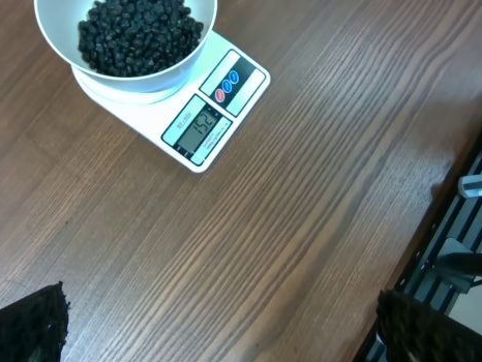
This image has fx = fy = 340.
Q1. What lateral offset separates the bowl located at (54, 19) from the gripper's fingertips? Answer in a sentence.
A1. That's 170 mm left.

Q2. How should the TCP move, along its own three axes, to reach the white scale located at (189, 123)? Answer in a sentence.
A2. You'd move 46 mm left, 30 mm down and 302 mm forward.

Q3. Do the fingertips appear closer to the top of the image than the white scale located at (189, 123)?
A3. No.

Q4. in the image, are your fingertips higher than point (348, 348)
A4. Yes.

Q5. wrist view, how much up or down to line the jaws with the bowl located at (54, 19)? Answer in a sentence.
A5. I'd say 77 mm up.

